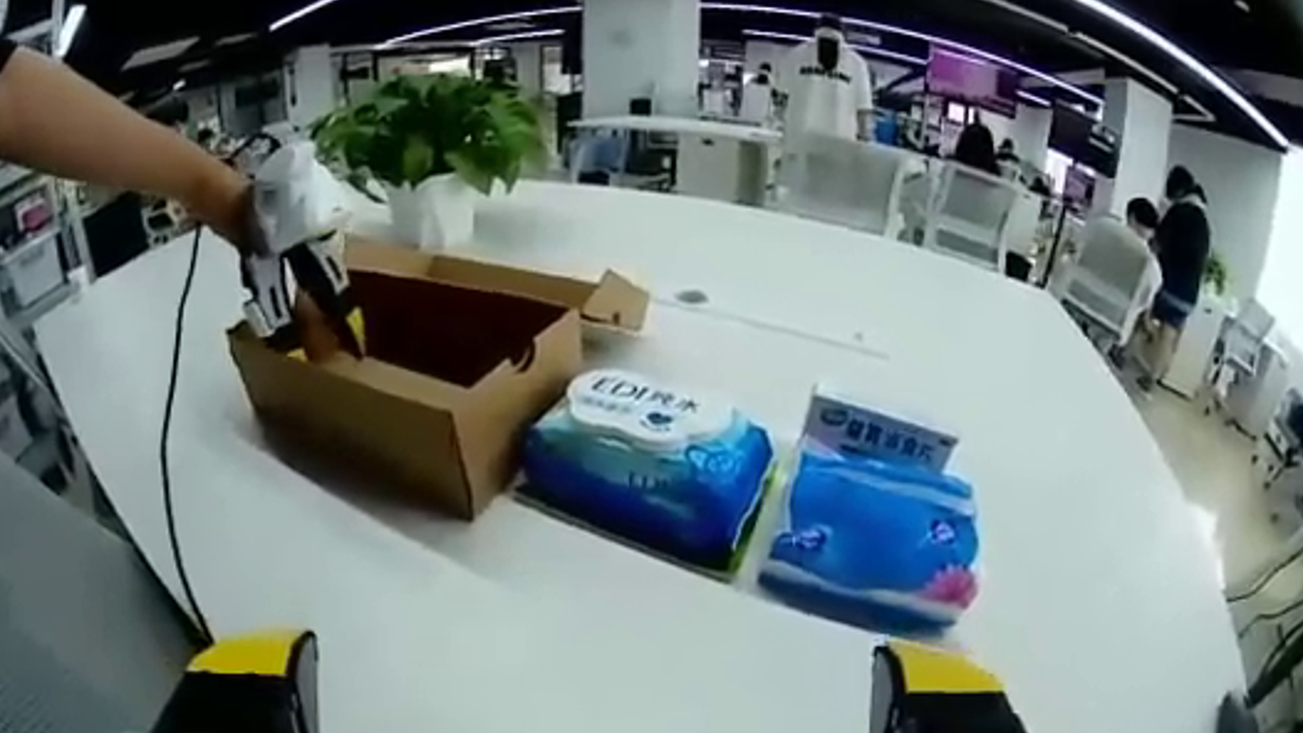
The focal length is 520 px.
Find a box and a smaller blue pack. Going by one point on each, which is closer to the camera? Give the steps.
Box: pixel (469, 357), depth ≈ 46.1 cm
Smaller blue pack: pixel (652, 461), depth ≈ 29.9 cm
Comparison: 29.9 < 46.1
Closer: smaller blue pack
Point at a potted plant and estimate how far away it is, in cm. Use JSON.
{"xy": [432, 139], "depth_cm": 67.7}
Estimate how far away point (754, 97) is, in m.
4.517
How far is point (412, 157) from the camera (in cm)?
63.4
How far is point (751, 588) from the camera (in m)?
0.287
